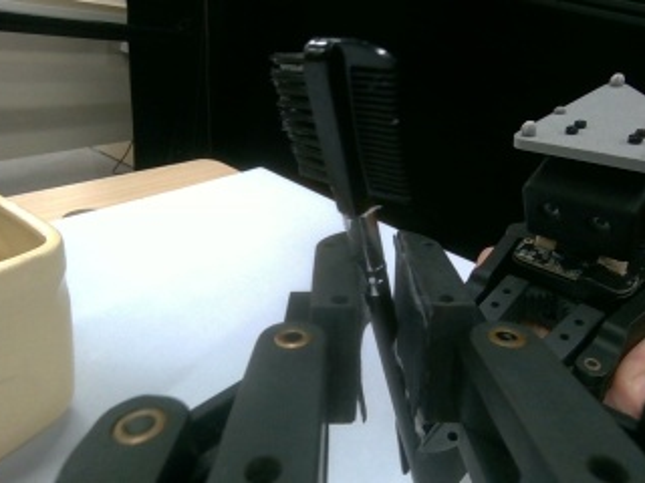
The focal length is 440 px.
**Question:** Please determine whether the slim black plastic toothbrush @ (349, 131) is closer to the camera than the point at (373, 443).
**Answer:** Yes

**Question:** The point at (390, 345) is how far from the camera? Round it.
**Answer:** Somewhere near 10 cm.

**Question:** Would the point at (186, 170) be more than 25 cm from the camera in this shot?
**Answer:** Yes

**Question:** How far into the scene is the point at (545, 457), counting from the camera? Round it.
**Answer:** 5 cm from the camera.

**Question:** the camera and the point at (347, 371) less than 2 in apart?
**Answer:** No

